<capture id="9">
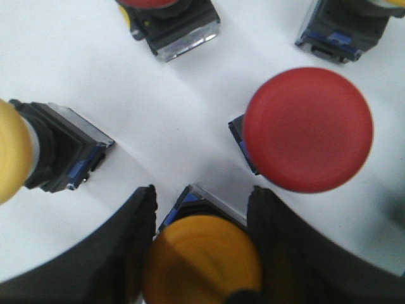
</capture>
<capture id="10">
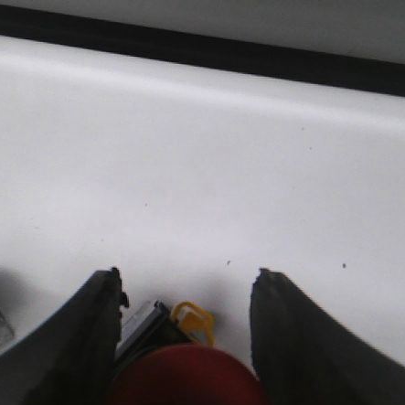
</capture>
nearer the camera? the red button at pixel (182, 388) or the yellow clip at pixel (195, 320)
red button

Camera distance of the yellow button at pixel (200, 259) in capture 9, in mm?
97

